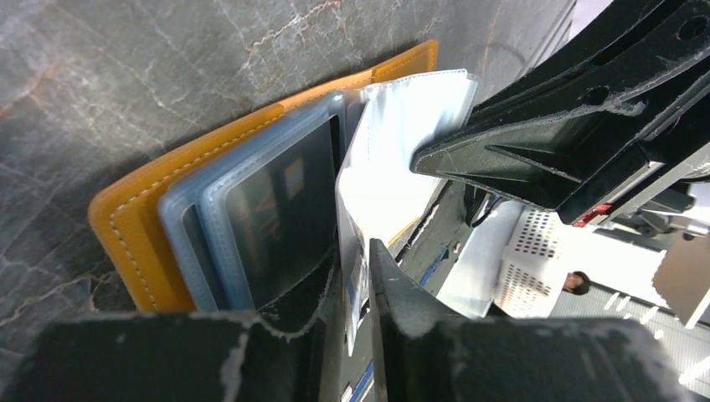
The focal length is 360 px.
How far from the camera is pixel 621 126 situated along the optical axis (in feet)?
0.50

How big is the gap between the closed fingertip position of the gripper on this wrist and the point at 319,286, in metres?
0.06

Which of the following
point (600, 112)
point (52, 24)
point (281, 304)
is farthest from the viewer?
point (600, 112)

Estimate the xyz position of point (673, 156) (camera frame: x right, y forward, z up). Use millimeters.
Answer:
(130, 149, 19)

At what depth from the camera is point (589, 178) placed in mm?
167

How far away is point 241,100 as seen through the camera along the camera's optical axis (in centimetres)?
9.8

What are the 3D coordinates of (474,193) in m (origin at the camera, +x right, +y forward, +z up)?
(0.100, 0.318, 0.007)

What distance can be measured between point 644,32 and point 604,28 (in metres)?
0.01

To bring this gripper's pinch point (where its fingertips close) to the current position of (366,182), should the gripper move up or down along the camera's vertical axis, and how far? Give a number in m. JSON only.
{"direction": "up", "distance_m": 0.027}

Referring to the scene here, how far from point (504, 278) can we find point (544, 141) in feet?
1.97

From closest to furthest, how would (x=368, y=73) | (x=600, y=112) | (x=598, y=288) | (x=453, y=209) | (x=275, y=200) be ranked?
(x=275, y=200) → (x=368, y=73) → (x=600, y=112) → (x=453, y=209) → (x=598, y=288)

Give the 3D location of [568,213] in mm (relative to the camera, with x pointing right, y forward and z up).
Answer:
(105, 182, -6)

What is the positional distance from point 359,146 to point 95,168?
0.268ft

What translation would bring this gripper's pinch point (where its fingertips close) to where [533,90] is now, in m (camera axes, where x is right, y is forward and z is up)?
(0.079, 0.010, 0.068)

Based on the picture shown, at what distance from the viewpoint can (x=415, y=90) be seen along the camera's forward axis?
144mm

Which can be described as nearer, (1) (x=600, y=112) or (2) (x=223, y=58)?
(2) (x=223, y=58)

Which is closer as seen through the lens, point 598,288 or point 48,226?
point 48,226

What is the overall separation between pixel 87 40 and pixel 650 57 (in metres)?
0.17

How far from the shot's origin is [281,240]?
113 millimetres

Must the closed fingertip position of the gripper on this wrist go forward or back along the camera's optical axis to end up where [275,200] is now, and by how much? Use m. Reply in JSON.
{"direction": "back", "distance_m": 0.046}

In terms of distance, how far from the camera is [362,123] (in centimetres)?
12.9

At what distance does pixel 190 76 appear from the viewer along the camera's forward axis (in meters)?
0.08

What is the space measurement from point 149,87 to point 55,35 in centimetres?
1.7

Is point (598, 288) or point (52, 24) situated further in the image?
point (598, 288)

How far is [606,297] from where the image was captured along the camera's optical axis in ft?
11.52

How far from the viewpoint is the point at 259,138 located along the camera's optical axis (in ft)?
0.31

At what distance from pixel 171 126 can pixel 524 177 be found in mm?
166
